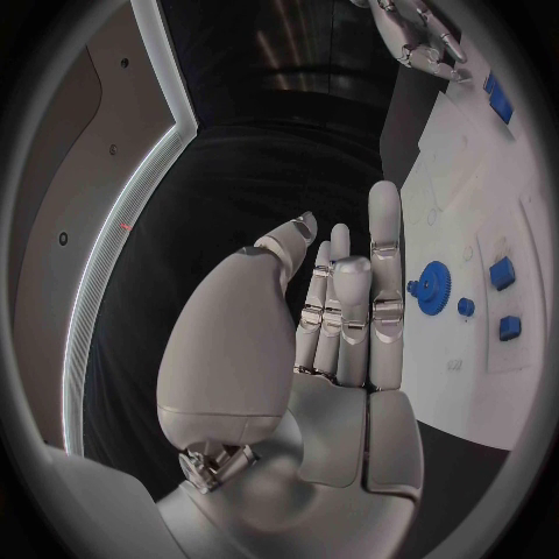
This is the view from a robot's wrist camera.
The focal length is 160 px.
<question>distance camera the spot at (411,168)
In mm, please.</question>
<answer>257 mm.</answer>
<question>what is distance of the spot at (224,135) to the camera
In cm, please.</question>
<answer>96 cm.</answer>
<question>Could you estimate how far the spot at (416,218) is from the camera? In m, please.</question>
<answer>0.23 m.</answer>
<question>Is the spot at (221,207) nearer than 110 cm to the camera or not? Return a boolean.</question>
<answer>True</answer>
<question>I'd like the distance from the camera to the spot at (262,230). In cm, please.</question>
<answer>68 cm.</answer>
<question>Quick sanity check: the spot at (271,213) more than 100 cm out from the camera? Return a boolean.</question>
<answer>False</answer>
